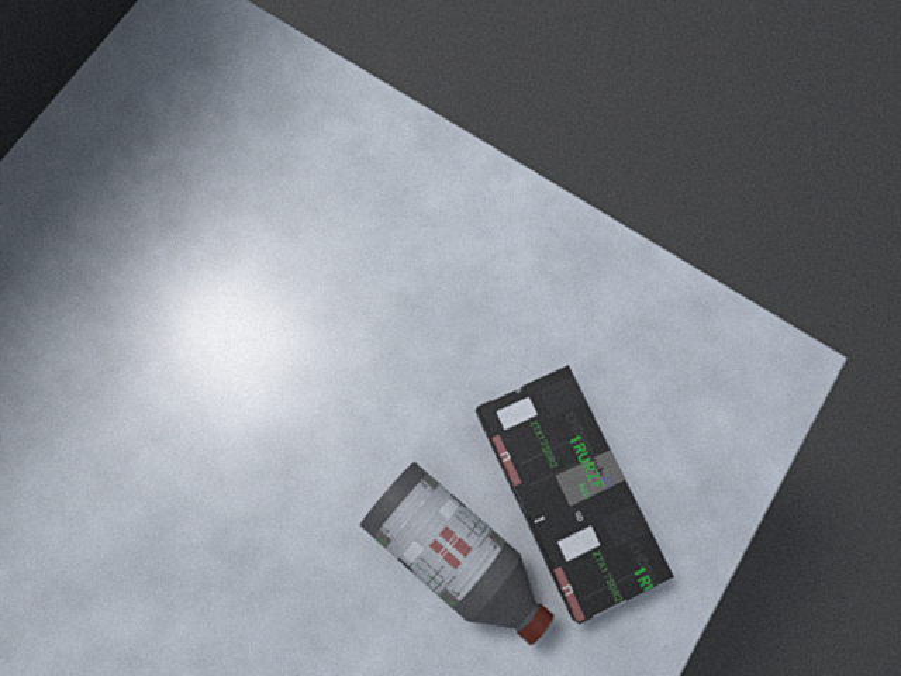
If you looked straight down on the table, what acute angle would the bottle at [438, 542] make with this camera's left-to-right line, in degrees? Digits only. 40
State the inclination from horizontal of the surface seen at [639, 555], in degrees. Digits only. 0
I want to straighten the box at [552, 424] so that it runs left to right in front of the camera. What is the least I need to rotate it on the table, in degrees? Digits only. 65
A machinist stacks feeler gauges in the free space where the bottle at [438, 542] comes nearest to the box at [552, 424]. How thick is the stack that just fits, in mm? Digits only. 15
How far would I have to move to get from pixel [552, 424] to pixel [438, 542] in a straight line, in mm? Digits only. 137
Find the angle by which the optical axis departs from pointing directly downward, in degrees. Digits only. 13
